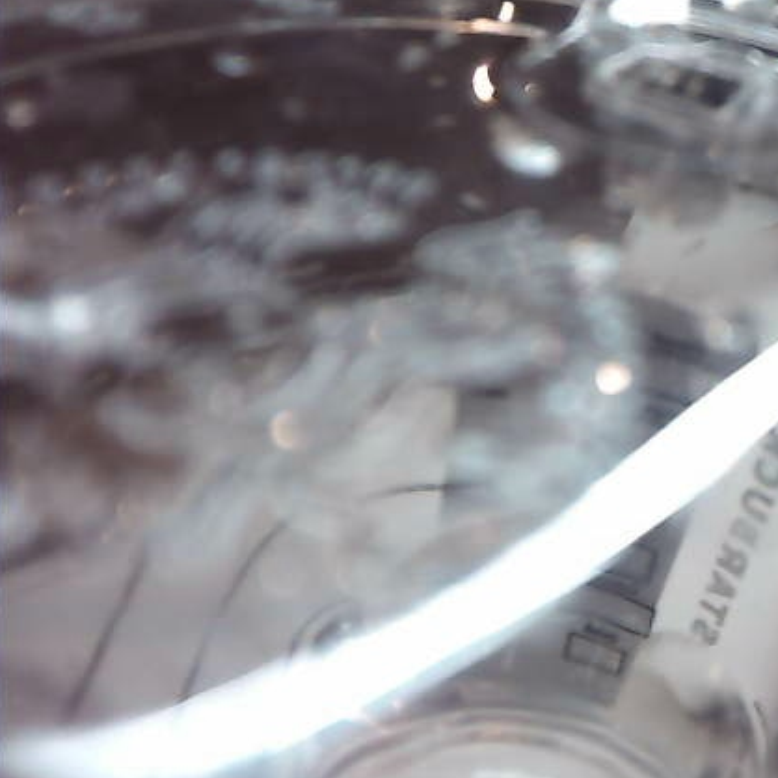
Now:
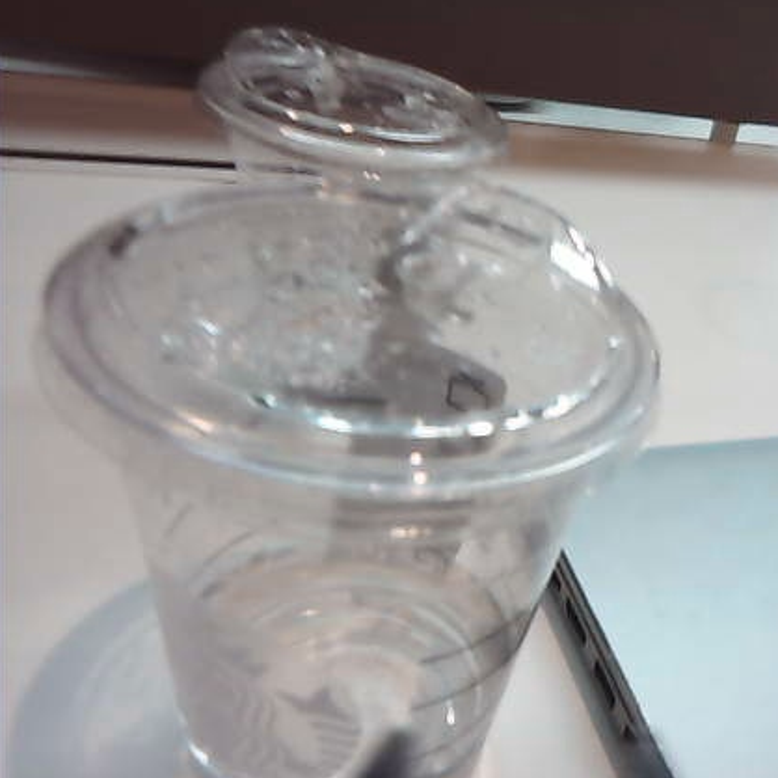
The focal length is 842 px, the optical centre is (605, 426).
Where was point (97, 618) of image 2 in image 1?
out of view
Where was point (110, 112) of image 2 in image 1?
out of view
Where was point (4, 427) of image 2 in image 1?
out of view
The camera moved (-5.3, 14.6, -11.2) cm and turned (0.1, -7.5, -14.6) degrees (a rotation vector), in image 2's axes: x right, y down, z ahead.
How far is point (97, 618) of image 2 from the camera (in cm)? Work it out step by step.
Same point in image 1: out of view, so can't triangulate
Depth by eye ≈ 22.5 cm
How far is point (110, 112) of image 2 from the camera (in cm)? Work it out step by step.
Same point in image 1: out of view, so can't triangulate
Depth by eye ≈ 50.8 cm
